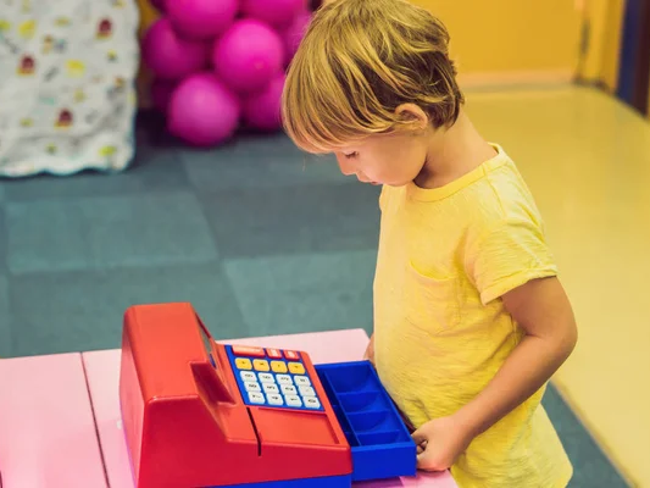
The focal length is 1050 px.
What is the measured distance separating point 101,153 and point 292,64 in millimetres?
2351

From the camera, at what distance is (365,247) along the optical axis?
284 centimetres

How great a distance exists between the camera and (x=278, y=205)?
10.1 ft

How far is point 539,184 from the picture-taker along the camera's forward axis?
127 inches

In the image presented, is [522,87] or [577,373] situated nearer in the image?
[577,373]

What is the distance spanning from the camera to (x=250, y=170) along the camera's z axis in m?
3.34

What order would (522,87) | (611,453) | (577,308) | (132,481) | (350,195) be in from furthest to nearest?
(522,87), (350,195), (577,308), (611,453), (132,481)

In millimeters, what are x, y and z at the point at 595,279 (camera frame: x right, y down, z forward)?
(682, 91, 2636)

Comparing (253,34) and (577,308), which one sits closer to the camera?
(577,308)

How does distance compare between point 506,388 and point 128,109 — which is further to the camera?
point 128,109

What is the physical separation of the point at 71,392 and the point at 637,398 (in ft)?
4.46

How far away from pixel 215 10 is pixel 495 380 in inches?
94.9

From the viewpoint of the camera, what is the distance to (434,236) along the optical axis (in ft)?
3.59

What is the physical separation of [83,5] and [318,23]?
225 centimetres

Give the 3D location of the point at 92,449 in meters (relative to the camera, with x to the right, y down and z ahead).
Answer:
(-0.24, 0.21, 1.07)

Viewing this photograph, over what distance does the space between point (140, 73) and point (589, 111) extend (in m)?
1.64

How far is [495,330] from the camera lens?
3.66ft

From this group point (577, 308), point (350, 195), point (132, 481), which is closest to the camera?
point (132, 481)

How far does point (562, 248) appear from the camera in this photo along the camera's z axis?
279 cm

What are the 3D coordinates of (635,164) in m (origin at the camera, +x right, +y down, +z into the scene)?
(1.00, -0.26, 3.37)

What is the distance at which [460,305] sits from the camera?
111 centimetres

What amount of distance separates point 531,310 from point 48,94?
2424mm

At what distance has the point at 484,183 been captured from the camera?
1.06 m
